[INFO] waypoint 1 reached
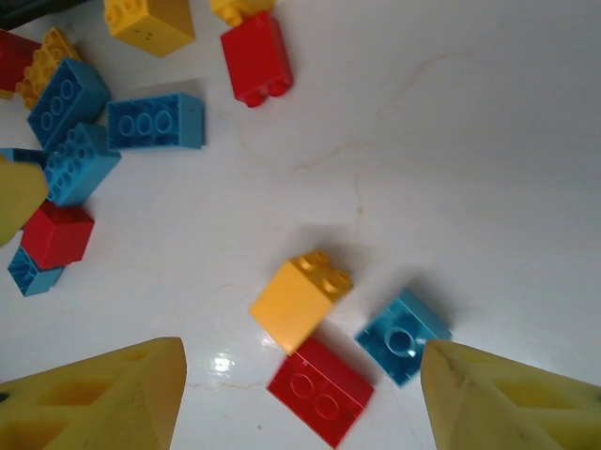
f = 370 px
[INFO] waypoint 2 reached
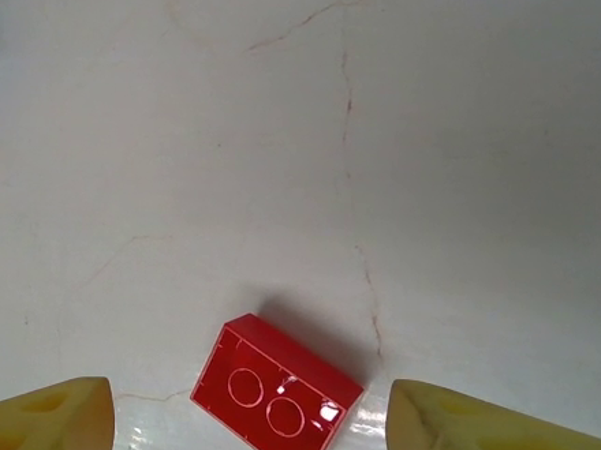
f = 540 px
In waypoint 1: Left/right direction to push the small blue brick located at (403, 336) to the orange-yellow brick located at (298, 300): left.
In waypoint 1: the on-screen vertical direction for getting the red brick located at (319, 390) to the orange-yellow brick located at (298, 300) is up
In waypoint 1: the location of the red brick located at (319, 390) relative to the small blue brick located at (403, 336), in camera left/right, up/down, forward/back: 3.8 cm left, 3.4 cm down and 1.8 cm forward
